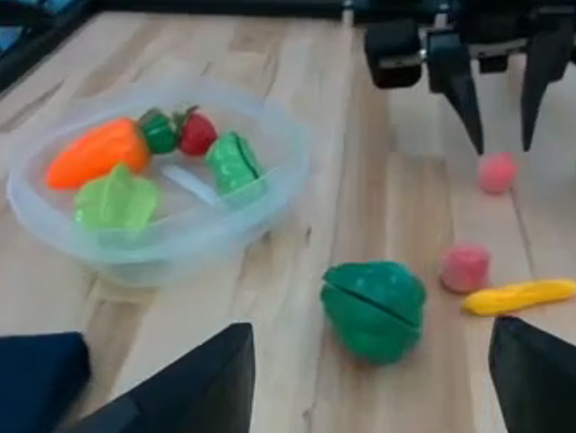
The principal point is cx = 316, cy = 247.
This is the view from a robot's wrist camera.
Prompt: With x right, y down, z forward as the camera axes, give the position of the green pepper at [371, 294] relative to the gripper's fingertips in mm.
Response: 15, 3, 156

